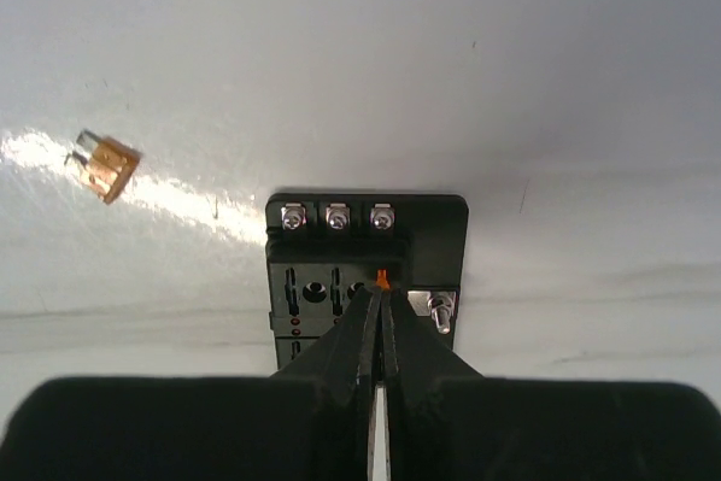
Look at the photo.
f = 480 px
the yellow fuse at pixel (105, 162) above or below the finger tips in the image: above
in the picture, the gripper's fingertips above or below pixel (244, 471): above
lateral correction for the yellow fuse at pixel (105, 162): left
